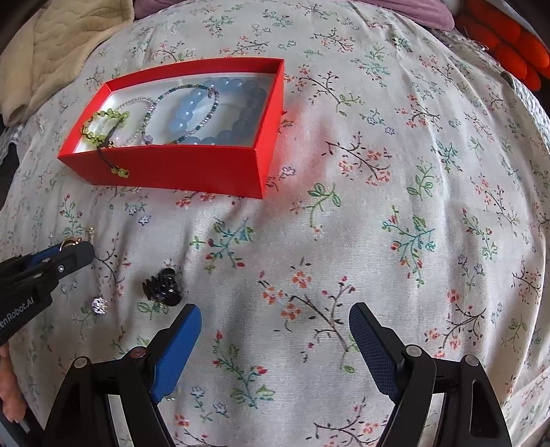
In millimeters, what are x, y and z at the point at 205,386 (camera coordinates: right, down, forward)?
(-45, 102, 111)

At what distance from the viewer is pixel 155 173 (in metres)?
0.136

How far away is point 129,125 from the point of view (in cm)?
14.5

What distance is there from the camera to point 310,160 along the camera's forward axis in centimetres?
16.1

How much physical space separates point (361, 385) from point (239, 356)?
3.11 inches

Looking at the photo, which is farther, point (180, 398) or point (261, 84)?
point (261, 84)

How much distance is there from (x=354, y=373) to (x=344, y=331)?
0.029 meters

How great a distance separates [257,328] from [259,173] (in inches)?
3.57

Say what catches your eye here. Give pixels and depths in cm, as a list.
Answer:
- small sparkly stud [99,305]: 12.9 cm
- box [173,169]: 13.0 cm

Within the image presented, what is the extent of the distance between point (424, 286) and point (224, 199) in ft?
0.505

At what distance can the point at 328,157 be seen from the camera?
0.161 m

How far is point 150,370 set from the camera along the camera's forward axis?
57mm

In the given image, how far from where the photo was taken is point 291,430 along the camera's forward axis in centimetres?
9.5

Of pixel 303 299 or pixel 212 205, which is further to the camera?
pixel 212 205

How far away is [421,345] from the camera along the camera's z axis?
11.0 centimetres

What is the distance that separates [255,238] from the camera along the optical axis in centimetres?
14.2

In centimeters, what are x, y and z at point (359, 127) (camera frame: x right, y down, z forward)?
(7.2, -8.4, 17.2)
